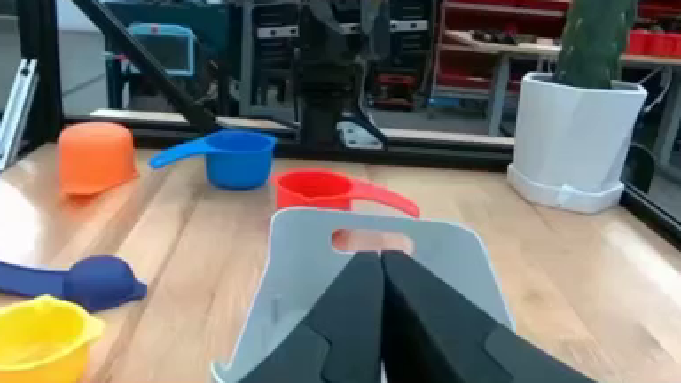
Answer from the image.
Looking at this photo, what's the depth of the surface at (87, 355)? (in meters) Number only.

0.325

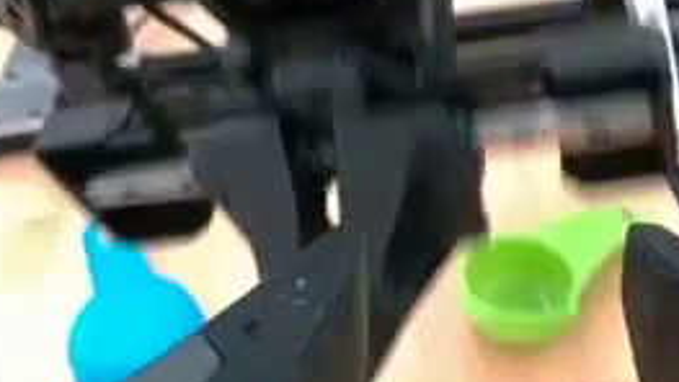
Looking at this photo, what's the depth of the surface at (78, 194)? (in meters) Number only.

0.263

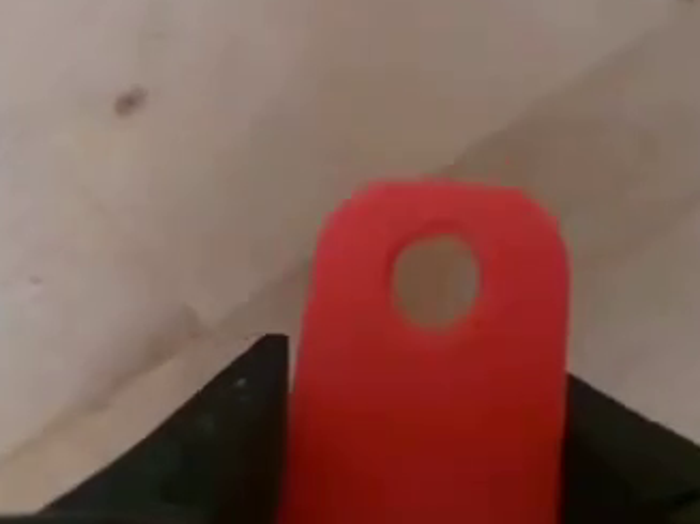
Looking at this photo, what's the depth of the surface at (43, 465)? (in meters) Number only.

0.129

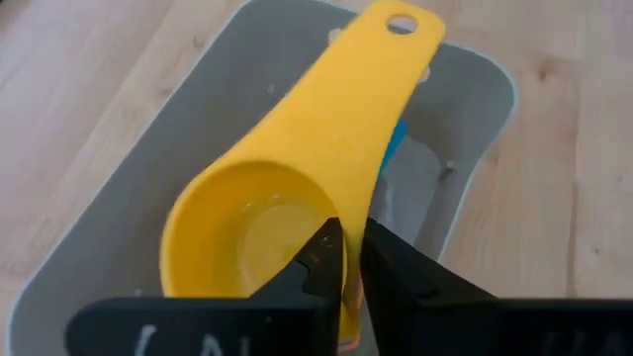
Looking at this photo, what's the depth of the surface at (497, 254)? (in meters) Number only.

0.186

